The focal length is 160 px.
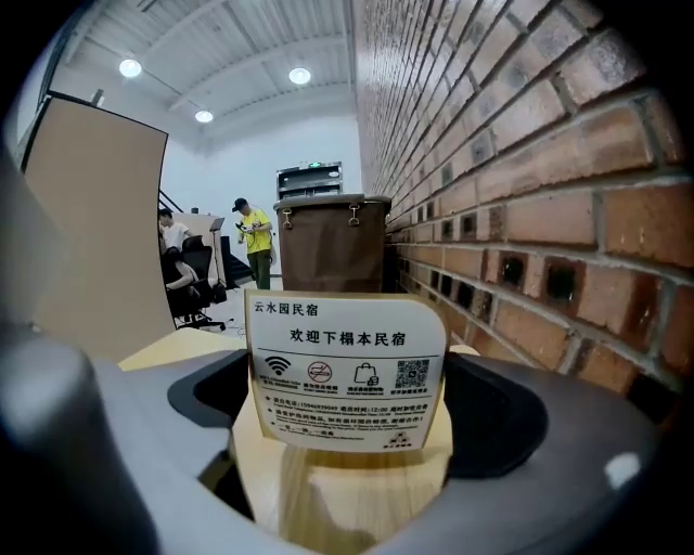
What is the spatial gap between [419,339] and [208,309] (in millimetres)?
3064

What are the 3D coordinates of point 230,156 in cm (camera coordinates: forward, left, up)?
(380.7, 356.3, 361.6)

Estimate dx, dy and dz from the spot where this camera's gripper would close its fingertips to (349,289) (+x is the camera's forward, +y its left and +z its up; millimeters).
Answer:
(420, -21, -1)

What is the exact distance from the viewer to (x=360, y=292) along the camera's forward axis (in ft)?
1.731

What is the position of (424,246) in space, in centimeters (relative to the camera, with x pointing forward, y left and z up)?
(43.9, -22.6, 7.6)

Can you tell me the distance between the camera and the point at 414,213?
1.646 ft

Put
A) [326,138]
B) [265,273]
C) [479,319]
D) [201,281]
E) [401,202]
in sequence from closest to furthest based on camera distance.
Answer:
[479,319] < [401,202] < [201,281] < [265,273] < [326,138]

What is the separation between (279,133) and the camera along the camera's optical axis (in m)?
3.677

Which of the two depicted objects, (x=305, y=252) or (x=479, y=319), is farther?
(x=305, y=252)

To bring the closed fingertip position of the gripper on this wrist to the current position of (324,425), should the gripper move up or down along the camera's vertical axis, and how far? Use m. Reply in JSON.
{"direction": "down", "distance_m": 0.035}

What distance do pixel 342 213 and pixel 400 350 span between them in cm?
47.9

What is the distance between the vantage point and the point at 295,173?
13.103ft

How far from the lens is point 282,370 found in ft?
0.258

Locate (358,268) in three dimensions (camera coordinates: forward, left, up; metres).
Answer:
(0.519, -0.041, 0.016)

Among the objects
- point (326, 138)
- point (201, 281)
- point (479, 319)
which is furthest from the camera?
point (326, 138)

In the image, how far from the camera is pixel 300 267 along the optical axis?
545 mm

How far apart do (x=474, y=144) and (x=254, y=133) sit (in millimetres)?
6072

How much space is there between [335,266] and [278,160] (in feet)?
16.218

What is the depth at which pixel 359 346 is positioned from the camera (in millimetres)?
76

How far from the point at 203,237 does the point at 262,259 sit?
177.3cm

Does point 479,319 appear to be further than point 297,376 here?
Yes

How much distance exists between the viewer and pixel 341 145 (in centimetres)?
373.6

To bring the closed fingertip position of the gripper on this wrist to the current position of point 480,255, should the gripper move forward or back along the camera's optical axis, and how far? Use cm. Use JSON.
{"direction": "forward", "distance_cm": 10.5}

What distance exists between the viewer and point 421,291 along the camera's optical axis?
46.7 cm

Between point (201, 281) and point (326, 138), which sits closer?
point (201, 281)

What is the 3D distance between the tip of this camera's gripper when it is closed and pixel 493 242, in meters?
0.248

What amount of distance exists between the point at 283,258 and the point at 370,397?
571 millimetres
